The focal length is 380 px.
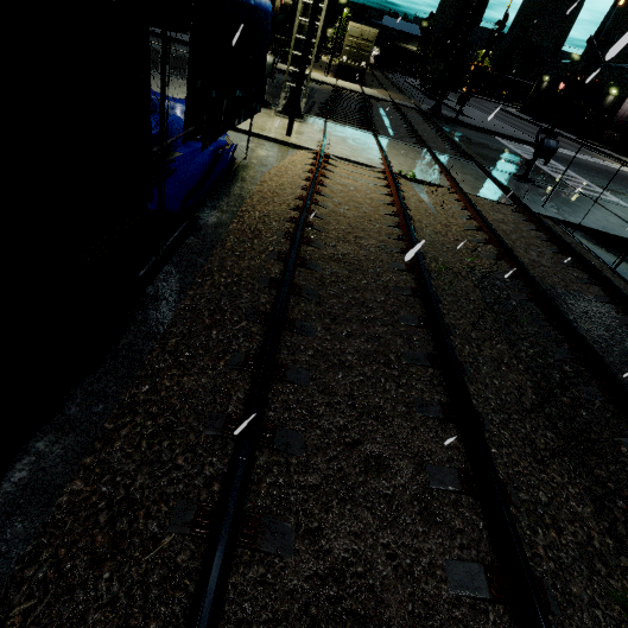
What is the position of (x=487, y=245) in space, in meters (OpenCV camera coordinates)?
(3.78, -1.53, 8.43)

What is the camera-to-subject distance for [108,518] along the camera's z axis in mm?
2510

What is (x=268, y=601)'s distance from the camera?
236 cm

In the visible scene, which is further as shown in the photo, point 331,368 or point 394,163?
point 394,163

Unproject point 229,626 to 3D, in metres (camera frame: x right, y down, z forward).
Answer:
(-0.49, 1.78, 2.22)

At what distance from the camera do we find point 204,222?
625 centimetres

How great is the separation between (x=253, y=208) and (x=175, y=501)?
5.47m

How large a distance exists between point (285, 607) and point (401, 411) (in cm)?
202

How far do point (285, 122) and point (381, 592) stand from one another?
13825mm

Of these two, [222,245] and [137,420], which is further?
[222,245]

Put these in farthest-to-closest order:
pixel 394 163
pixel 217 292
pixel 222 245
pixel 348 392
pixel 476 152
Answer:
pixel 476 152
pixel 394 163
pixel 222 245
pixel 217 292
pixel 348 392

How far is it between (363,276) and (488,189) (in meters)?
9.38

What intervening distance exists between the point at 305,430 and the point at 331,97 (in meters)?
21.9

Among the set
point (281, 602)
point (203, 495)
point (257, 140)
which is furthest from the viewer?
point (257, 140)

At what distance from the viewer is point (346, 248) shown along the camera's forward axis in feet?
21.3

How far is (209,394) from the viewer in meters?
3.42

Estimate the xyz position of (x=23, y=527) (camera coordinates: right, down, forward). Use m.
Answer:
(-1.88, 1.37, 2.43)

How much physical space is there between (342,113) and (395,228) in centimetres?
1399

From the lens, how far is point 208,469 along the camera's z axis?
287 centimetres

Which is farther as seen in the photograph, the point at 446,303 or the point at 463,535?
the point at 446,303

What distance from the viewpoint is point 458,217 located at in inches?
381

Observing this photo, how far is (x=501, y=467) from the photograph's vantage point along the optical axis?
12.0ft

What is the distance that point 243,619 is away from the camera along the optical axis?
2.26m
